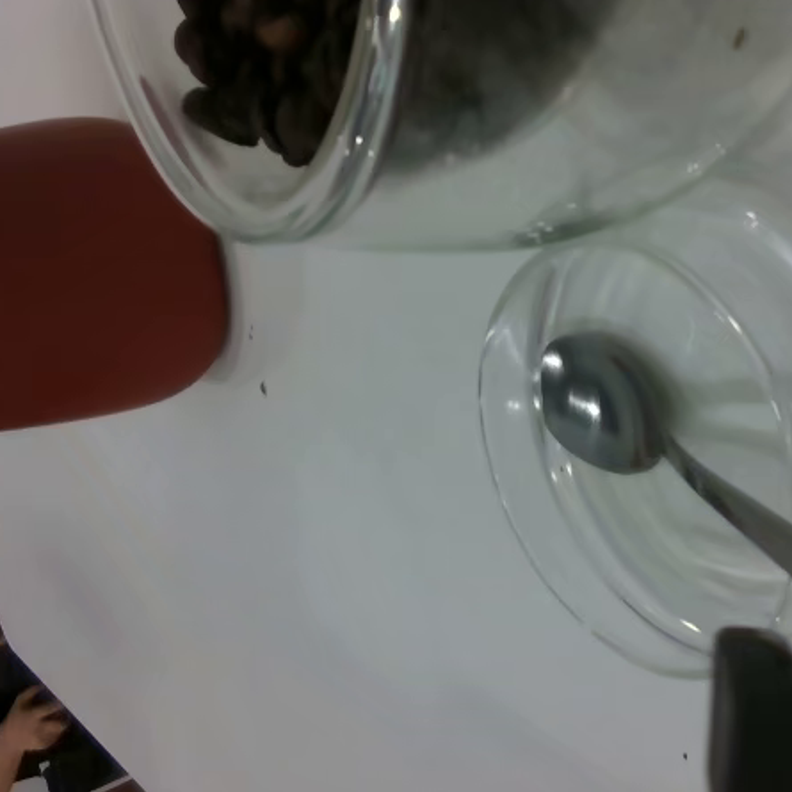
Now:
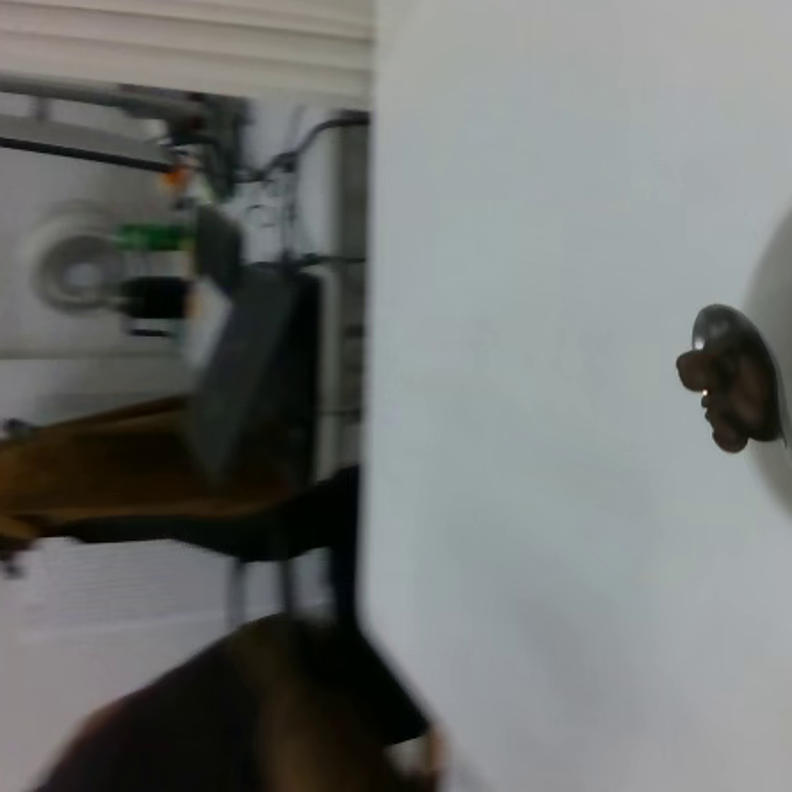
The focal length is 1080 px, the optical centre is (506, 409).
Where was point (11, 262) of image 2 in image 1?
out of view
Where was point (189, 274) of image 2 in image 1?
out of view
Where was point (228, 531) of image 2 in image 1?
out of view
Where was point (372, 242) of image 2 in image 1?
out of view
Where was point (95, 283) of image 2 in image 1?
out of view
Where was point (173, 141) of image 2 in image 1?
out of view
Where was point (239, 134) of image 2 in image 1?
out of view
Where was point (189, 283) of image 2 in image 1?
out of view
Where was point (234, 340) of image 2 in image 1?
out of view
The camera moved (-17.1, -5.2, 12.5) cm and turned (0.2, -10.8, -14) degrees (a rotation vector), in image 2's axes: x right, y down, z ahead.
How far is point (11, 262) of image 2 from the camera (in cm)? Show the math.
Match in image 1: out of view, so can't triangulate
Depth ≈ 268.9 cm
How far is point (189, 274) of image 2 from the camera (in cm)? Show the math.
Match in image 1: out of view, so can't triangulate
Depth ≈ 227.5 cm
